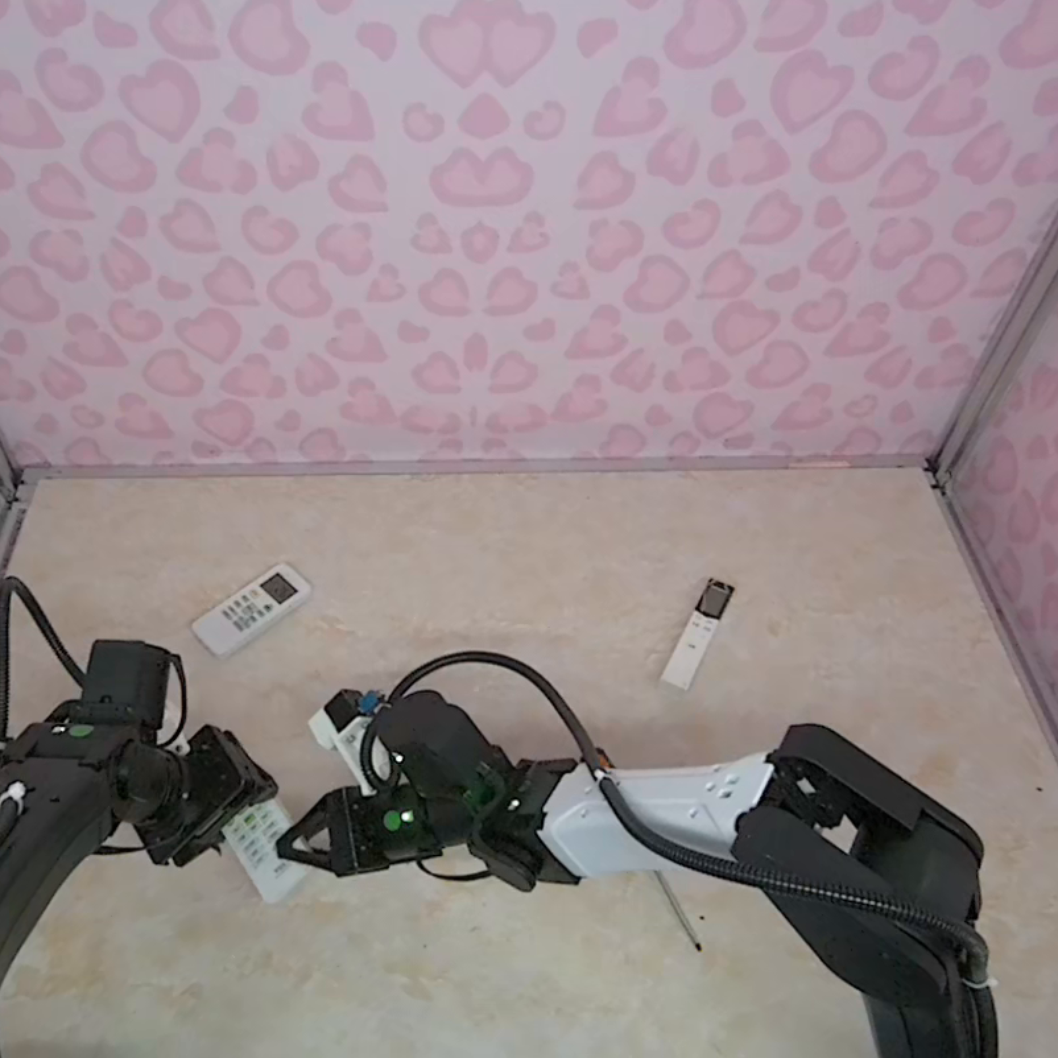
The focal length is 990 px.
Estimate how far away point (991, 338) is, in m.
1.132
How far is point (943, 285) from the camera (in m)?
1.084
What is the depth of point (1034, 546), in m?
1.118
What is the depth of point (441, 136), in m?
0.950
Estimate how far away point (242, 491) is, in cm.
121.7
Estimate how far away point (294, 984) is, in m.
0.842
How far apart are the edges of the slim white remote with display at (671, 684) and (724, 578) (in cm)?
14.5
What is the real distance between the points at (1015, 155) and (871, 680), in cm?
54.0
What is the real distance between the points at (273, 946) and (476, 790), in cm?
27.8
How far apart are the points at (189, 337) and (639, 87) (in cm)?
54.1
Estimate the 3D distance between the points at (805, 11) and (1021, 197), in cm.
32.2
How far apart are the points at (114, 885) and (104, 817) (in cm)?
31.1
